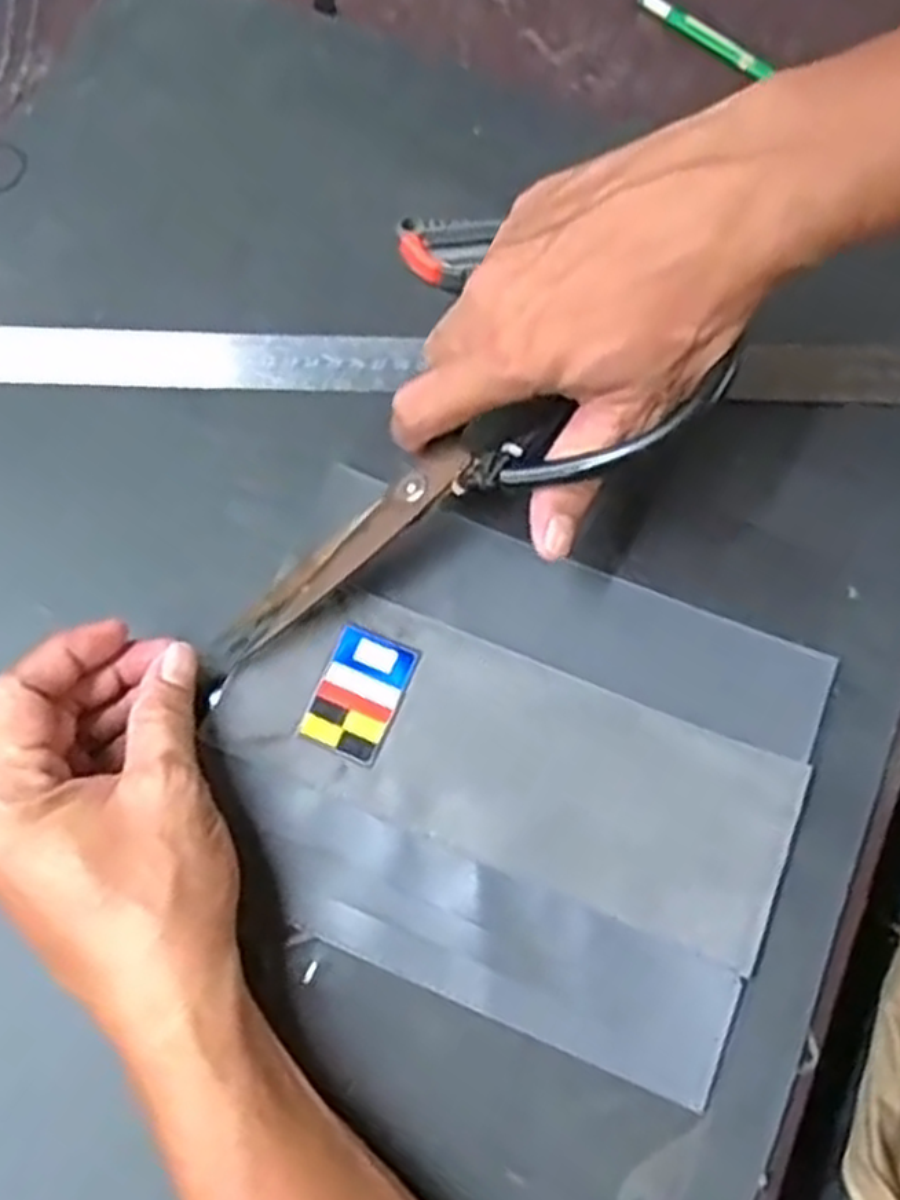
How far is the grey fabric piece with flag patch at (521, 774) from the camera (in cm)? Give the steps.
Opposite edges: (221, 686), (776, 899)
Real span ≈ 22.8 cm
Span in the image = √((776 − 221)² + (899 − 686)²) = 594 px
Focal length ≈ 1010 px
Depth = focal length × real span / span in the image = 1010 × 22.8 / 594 = 38.8 cm
